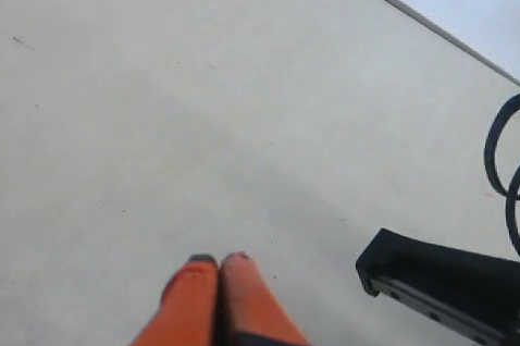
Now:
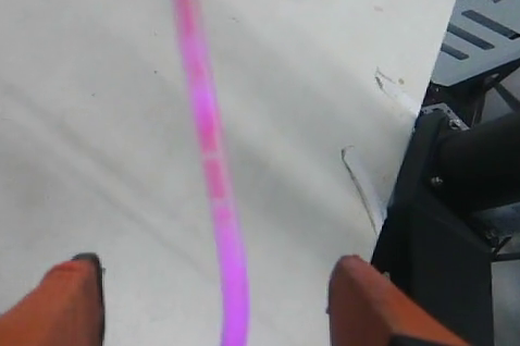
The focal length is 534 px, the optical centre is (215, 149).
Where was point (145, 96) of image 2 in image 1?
hidden
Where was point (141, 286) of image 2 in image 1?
out of view
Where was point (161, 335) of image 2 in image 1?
out of view
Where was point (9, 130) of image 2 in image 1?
out of view
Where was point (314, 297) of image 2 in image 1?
out of view
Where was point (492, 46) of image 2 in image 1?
out of view
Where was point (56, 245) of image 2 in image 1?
out of view
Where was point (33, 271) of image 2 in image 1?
out of view
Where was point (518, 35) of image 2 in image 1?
out of view
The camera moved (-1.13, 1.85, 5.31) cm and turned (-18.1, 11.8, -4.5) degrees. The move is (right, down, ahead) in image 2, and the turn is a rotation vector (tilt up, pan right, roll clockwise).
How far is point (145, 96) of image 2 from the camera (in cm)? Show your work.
In image 1: hidden, so can't triangulate
Depth ≈ 33.2 cm
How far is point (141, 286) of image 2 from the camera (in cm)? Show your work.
In image 1: out of view, so can't triangulate
Depth ≈ 29.0 cm
